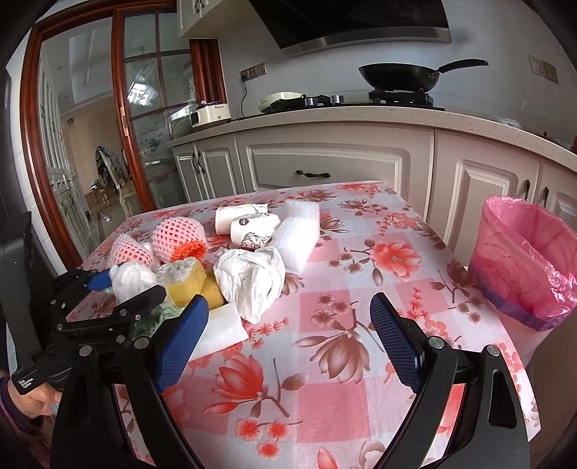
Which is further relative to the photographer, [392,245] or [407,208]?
[407,208]

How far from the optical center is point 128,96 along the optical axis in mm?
1009

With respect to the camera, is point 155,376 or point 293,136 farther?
point 293,136

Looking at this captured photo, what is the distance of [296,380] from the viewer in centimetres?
16.4

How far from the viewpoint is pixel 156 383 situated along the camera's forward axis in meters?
0.06

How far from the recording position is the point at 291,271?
29.0 cm

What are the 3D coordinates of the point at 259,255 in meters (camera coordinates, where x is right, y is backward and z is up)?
(-0.032, -0.228, -0.018)

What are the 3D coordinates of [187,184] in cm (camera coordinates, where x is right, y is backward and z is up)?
(-68.7, -134.9, 36.1)

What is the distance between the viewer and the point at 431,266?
0.25 m

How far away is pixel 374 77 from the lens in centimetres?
55.7

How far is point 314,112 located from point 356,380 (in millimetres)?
607

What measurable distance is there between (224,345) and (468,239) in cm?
60.1

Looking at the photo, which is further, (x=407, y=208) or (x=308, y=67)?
(x=308, y=67)

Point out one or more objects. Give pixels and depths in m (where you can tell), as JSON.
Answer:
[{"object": "white foam sheet", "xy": [299, 231], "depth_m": 0.306}, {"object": "crumpled white bag", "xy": [252, 277], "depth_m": 0.214}, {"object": "floral table", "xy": [324, 360], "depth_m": 0.177}, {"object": "pink-lined bin", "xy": [526, 260]}, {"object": "yellow sponge", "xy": [188, 281], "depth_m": 0.209}]

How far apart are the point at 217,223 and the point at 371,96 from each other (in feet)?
2.13

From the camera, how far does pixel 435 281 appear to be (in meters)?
0.23

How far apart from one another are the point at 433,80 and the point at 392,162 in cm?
37.8

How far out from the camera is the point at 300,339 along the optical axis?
20.2 centimetres
